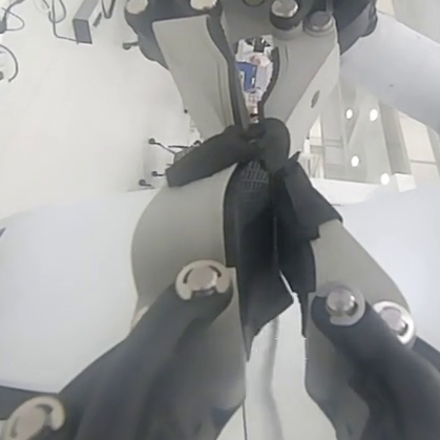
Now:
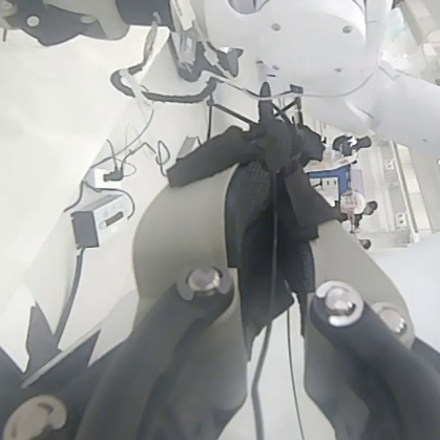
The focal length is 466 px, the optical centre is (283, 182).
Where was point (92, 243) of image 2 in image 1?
out of view
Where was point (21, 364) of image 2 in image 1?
out of view
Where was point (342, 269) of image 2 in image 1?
moved
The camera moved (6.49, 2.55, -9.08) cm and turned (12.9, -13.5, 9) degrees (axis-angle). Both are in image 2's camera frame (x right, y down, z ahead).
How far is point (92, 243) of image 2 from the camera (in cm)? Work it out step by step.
Same point in image 1: out of view, so can't triangulate
Depth ~ 162.6 cm
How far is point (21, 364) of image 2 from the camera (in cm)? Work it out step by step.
Same point in image 1: out of view, so can't triangulate
Depth ~ 81.0 cm
